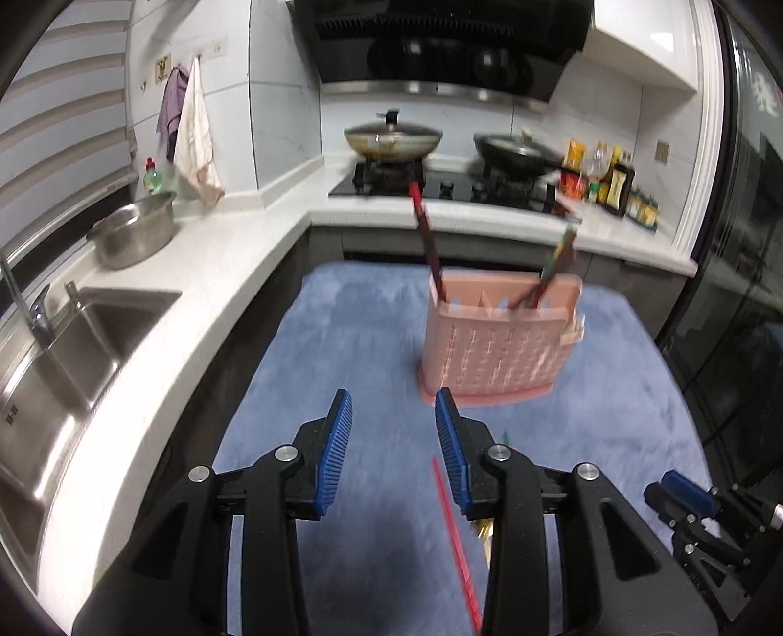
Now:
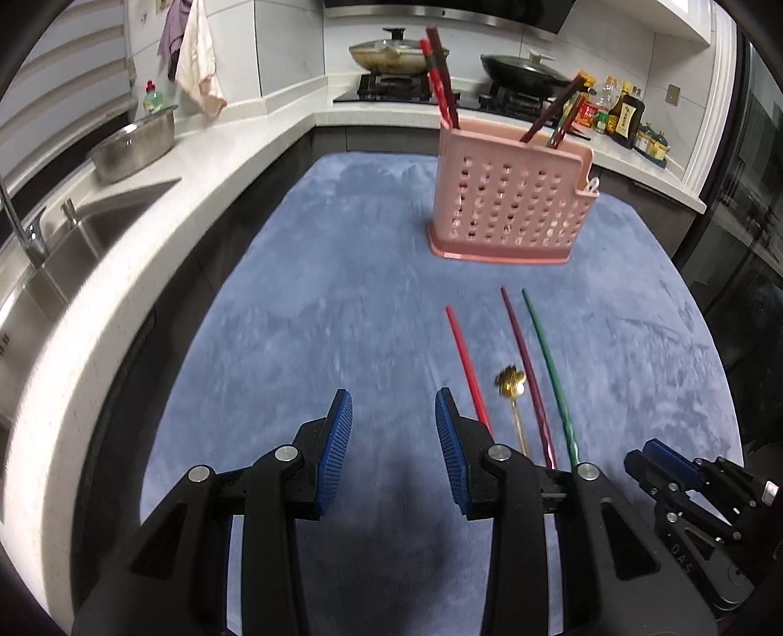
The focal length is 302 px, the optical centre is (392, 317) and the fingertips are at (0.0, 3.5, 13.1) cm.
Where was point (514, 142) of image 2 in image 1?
[498, 313]
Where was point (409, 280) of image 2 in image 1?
[400, 431]
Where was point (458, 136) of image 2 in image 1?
[445, 316]
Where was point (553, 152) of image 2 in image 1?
[536, 318]
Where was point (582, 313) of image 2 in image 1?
[560, 445]
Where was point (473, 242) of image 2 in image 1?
[460, 389]
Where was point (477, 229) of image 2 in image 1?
[464, 378]
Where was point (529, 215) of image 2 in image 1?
[513, 364]
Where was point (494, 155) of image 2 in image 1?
[479, 325]
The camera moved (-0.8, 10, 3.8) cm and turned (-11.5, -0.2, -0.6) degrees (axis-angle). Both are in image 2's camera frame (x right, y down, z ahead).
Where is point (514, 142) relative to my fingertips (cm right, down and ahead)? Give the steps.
In image 1: (498, 313)
Lens distortion: too large to triangulate
Depth ≈ 21.9 cm
Right of the camera ≈ 10.8 cm
Down from the camera ≈ -15.5 cm
Offset = (right, down, depth) − fingertips = (10.8, -15.5, 21.9) − (0.0, 3.5, 13.1) = (10.8, -19.0, 8.8) cm
Between the fingers? no
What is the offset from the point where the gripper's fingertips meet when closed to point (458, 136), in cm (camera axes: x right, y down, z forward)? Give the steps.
In image 1: (445, 316)
Lens distortion: too large to triangulate
Depth ≈ 22.3 cm
Right of the camera ≈ 5.7 cm
Down from the camera ≈ -15.7 cm
Offset = (right, down, depth) − fingertips = (5.7, -15.7, 22.3) − (0.0, 3.5, 13.1) = (5.7, -19.2, 9.2) cm
Between the fingers? no
